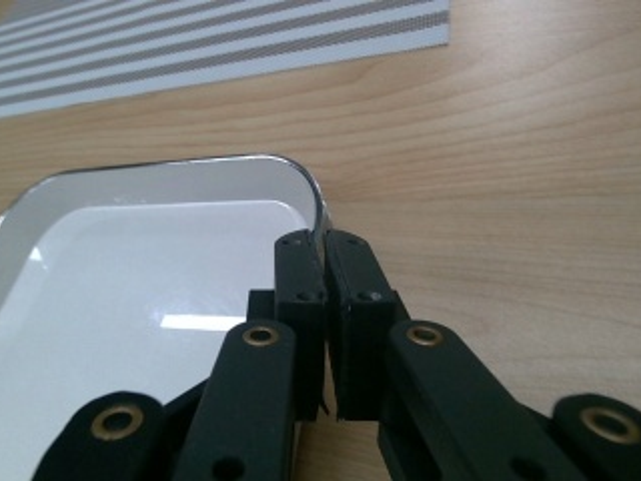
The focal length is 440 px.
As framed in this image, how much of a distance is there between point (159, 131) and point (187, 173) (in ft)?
0.267

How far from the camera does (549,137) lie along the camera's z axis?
0.165m

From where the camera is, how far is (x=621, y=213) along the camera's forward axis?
14.3 centimetres

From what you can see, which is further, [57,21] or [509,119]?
[57,21]

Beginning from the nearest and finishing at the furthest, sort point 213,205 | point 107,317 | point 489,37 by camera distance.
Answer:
point 107,317, point 213,205, point 489,37

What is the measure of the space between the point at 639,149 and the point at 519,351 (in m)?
0.083

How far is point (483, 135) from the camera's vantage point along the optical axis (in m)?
0.174

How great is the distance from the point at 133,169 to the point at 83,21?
27.3 centimetres

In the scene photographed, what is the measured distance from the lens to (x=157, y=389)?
0.128 m

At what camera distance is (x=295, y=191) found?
0.161 m

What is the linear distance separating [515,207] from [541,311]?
0.125 feet

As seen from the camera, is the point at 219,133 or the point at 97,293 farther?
the point at 219,133

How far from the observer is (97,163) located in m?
0.238

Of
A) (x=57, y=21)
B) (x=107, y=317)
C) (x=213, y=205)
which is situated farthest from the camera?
(x=57, y=21)

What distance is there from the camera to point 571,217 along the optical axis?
0.481ft

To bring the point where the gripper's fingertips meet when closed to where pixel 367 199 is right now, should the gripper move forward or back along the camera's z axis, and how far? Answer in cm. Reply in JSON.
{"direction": "forward", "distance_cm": 6.0}

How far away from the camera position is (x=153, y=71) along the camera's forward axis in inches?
10.86

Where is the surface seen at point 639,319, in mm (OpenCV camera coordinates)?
(86, 21, 126)

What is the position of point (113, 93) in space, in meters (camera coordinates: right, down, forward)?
(-0.137, -0.097, 0.275)

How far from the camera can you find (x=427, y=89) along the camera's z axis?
0.644ft

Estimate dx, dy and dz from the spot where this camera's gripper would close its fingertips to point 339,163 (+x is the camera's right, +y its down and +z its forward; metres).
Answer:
(0.009, -0.039, 0.074)

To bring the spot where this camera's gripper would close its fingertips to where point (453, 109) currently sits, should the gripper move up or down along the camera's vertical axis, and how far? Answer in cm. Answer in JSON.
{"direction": "up", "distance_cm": 6.1}

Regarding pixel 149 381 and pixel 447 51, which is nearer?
pixel 149 381

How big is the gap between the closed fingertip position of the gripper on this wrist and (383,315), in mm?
41

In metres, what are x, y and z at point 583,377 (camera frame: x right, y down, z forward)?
(0.069, 0.036, 0.121)

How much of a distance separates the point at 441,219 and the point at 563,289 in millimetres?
43

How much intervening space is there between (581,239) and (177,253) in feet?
0.464
